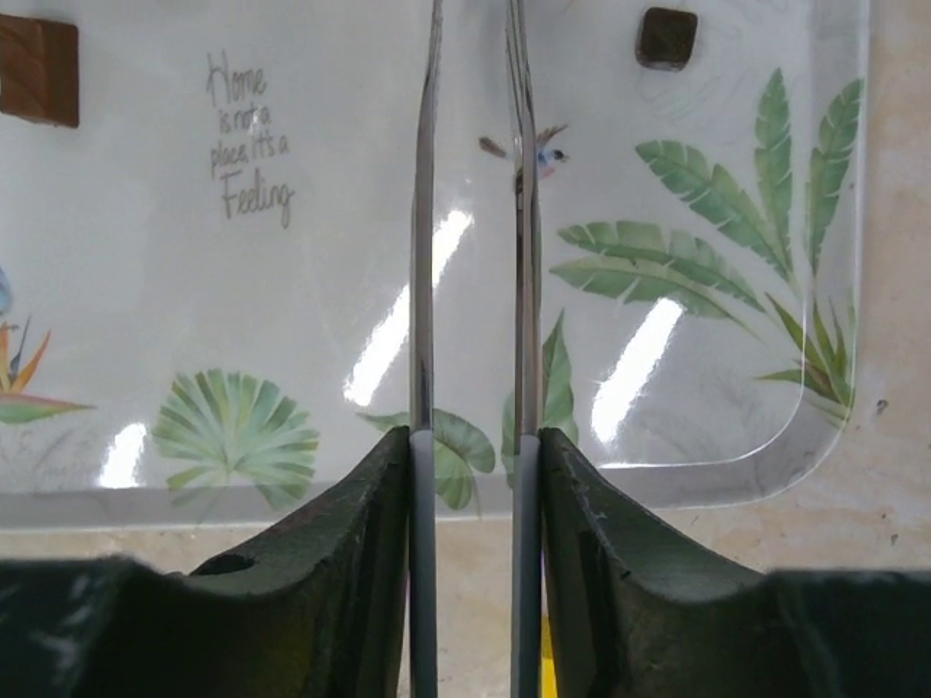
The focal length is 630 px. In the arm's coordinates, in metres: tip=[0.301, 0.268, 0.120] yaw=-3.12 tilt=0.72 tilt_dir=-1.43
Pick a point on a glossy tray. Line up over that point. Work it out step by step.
Glossy tray: at (172, 388)
Where the gripper would land: (508, 368)
Offset right in the picture: about -0.138 m
Offset up in the picture: about -0.012 m
Picture right, in the arm's axes = (cos(yaw), sin(yaw)) = (cos(-3.12), sin(-3.12)) = (-1.000, -0.022)
Picture up, in the arm's axes = (-sin(yaw), cos(yaw)) = (0.022, -1.000)
Move = offset right * picture right + offset up * picture up = -0.138 * (-1.000, -0.022) + (-0.012) * (0.022, -1.000) = (0.138, 0.015) m
Goal = tip + move = (0.301, 0.268) + (0.138, 0.015) = (0.439, 0.283) m
Distance to move = sqrt(0.138^2 + 0.015^2) = 0.139 m
Lined up before the move (within 0.02 m)? 0.139 >= 0.02, so no
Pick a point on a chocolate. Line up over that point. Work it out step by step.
Chocolate: at (40, 64)
Where the gripper would land: (508, 368)
Offset right in the picture: about -0.166 m
Offset up in the picture: about 0.109 m
Picture right, in the arm's axes = (cos(yaw), sin(yaw)) = (cos(-3.12), sin(-3.12)) = (-1.000, -0.022)
Picture up, in the arm's axes = (-sin(yaw), cos(yaw)) = (0.022, -1.000)
Move = offset right * picture right + offset up * picture up = -0.166 * (-1.000, -0.022) + 0.109 * (0.022, -1.000) = (0.168, -0.105) m
Goal = tip + move = (0.301, 0.268) + (0.168, -0.105) = (0.469, 0.163) m
Distance to move = sqrt(0.168^2 + (-0.105)^2) = 0.198 m
Lined up before the move (within 0.02 m)? 0.198 >= 0.02, so no
